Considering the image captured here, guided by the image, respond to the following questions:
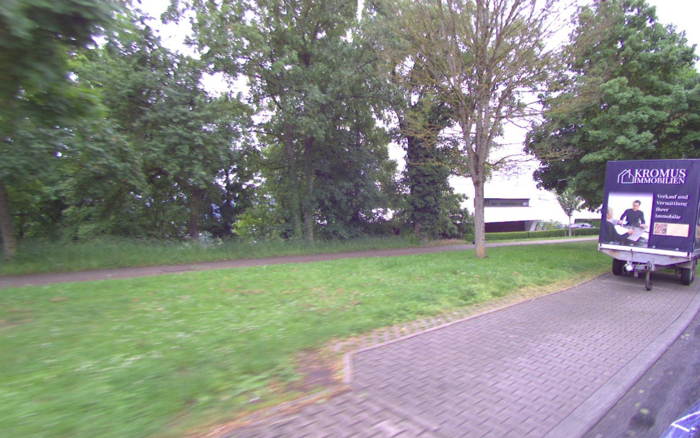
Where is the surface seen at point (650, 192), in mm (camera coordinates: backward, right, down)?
(-9228, 6957, -603)

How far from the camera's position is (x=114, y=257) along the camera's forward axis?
12906 mm

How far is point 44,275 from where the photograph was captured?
36.9 ft

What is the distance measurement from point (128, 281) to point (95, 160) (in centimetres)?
423

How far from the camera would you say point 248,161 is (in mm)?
26799

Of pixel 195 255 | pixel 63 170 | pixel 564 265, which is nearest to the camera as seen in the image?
pixel 564 265

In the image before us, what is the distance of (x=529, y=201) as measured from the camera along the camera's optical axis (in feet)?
174

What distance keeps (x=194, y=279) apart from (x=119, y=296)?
193 centimetres

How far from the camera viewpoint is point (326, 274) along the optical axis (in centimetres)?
909

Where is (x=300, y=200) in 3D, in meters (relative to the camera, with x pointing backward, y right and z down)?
(-19.38, -2.35, -0.84)

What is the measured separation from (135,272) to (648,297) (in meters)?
12.7

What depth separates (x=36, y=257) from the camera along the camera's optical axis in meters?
12.0

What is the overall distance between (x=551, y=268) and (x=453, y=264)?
103 inches

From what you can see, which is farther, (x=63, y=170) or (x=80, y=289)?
(x=63, y=170)

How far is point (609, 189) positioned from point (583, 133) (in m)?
8.62

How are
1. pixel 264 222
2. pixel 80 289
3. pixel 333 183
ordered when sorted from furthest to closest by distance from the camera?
pixel 264 222, pixel 333 183, pixel 80 289

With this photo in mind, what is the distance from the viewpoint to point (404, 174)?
24042mm

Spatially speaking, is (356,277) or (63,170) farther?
(63,170)

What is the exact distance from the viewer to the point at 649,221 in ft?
30.3

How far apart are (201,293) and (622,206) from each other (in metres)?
9.60

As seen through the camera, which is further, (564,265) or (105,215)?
(105,215)

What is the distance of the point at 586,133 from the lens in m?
17.2

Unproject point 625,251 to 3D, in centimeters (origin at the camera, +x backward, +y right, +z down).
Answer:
(-958, 661, 75)
